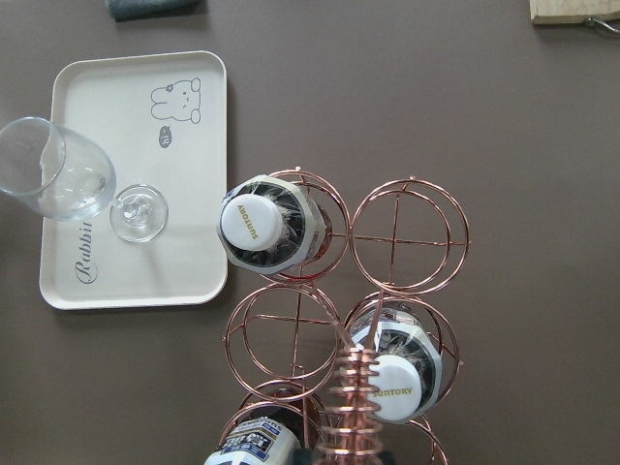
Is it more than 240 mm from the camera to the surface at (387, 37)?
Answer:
yes
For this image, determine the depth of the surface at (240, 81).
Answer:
about 559 mm
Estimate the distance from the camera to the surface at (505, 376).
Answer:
about 477 mm
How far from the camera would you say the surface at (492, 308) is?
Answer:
about 490 mm
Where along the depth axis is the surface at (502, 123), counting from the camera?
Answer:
about 524 mm
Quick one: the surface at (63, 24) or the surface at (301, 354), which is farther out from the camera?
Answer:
the surface at (63, 24)
